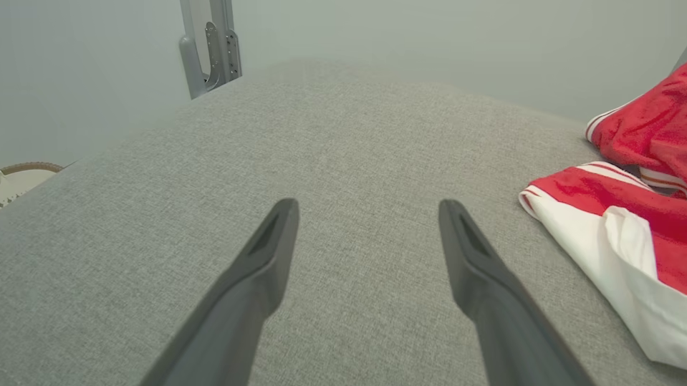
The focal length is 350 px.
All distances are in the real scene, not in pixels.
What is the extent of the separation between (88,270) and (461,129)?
1.071 ft

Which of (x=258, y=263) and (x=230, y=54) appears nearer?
(x=258, y=263)

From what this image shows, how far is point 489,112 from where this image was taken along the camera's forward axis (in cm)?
39.7

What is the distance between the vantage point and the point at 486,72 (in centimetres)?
71.7

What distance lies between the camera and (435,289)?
0.688 ft

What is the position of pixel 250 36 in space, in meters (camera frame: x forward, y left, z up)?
(0.917, 0.242, 0.408)

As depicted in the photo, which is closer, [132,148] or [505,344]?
[505,344]

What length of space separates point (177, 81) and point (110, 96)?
17.0cm

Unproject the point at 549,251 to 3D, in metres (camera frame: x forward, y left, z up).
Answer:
(0.233, -0.142, -0.040)

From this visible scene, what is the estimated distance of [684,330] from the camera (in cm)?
17.2

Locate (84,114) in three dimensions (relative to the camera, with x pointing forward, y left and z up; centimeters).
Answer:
(66.3, 48.7, 14.7)

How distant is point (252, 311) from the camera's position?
7.6 centimetres

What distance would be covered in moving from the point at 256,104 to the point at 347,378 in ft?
0.945

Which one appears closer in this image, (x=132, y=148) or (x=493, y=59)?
(x=132, y=148)

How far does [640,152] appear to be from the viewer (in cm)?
30.4

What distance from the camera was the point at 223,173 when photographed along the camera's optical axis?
0.916 ft

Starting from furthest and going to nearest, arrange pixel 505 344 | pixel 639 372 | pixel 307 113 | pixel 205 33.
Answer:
1. pixel 205 33
2. pixel 307 113
3. pixel 639 372
4. pixel 505 344

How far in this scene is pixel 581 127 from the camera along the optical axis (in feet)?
1.288

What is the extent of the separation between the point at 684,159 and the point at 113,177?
1.494ft

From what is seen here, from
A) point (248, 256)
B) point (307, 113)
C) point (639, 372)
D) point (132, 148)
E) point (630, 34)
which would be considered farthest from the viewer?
point (630, 34)

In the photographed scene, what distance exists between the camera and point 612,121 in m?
0.337

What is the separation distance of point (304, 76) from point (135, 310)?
32.7 centimetres

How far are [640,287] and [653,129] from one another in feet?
0.659
